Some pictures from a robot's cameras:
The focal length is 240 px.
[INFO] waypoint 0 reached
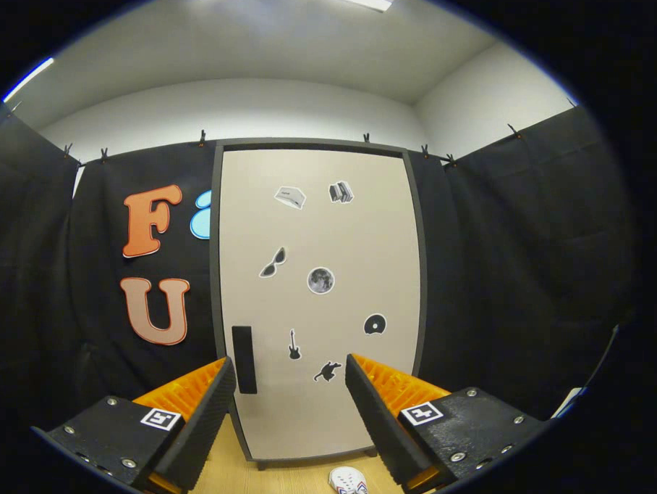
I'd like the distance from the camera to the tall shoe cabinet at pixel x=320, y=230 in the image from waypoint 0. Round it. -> 38 cm
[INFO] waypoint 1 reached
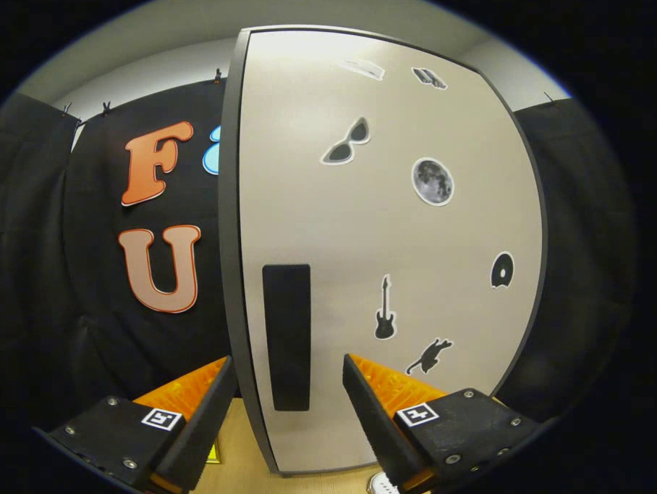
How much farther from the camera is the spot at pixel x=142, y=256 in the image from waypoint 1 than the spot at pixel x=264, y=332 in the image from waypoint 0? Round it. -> 19 cm
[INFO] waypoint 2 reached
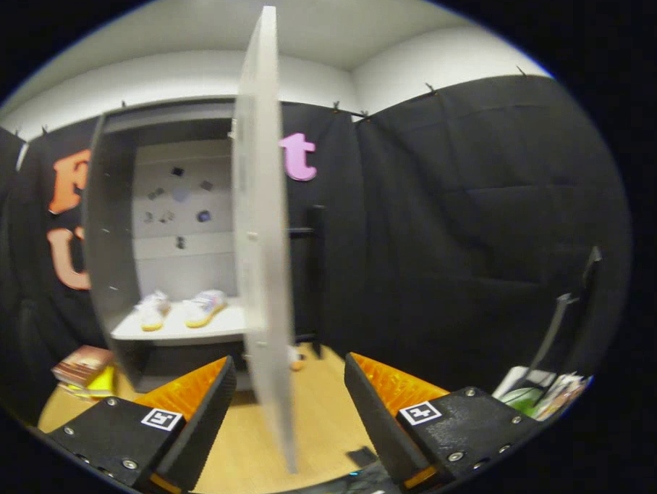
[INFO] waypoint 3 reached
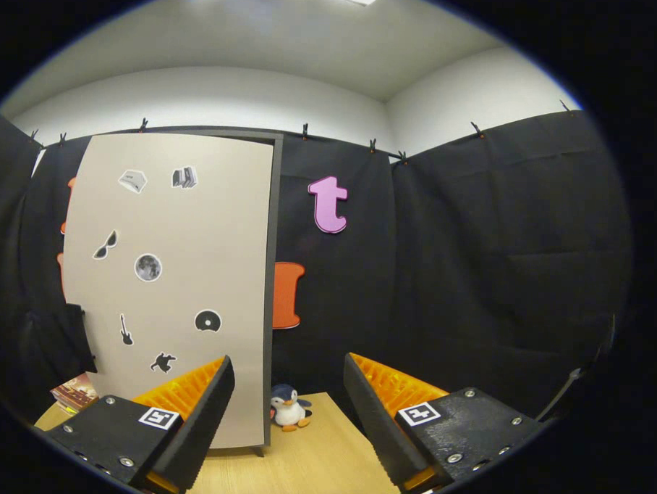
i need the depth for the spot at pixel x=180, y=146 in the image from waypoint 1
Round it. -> 56 cm
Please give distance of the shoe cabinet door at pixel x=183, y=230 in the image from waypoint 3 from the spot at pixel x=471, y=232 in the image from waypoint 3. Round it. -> 94 cm
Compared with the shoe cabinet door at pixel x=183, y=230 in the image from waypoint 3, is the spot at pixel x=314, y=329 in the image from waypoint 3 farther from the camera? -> yes
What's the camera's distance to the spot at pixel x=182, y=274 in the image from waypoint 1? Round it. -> 55 cm
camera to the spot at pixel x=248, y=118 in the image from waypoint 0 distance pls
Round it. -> 121 cm
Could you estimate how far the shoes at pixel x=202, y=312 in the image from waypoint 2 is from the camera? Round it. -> 50 cm
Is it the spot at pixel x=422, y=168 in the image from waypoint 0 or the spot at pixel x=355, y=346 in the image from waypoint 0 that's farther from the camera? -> the spot at pixel x=422, y=168 in the image from waypoint 0
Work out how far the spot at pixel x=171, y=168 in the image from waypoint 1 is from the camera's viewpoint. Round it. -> 55 cm
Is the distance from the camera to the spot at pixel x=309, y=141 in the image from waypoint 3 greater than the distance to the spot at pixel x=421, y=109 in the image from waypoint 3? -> no
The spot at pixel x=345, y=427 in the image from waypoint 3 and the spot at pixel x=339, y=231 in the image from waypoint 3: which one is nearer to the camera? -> the spot at pixel x=345, y=427 in the image from waypoint 3
